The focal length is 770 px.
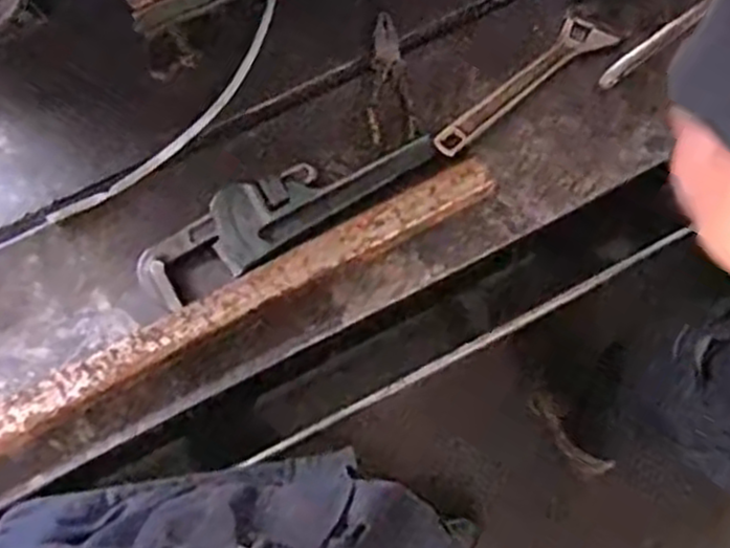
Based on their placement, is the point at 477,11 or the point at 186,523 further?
the point at 477,11

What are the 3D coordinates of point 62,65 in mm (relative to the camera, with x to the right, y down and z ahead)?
(-388, -272, 977)

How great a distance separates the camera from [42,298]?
940mm

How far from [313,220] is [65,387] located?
1.060 feet

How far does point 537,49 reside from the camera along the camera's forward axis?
95.1 centimetres

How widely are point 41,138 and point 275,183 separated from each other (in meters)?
0.329

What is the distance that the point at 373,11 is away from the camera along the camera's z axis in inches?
39.83

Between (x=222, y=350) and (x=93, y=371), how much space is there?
0.138m

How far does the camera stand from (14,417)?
2.800 feet

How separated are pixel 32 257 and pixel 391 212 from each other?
0.441 meters

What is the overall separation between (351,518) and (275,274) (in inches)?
14.77

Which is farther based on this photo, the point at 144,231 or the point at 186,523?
the point at 144,231

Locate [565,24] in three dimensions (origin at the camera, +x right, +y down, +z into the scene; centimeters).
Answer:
(25.4, -31.7, 92.6)

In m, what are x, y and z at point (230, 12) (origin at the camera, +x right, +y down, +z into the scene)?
(-0.175, -0.347, 0.980)

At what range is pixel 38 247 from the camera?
37.44 inches

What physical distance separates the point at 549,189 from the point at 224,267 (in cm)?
40.1

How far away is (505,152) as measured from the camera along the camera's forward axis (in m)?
0.929

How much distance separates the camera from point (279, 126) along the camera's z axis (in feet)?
3.128

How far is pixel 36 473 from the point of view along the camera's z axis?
906 mm

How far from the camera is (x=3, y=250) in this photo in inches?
37.67
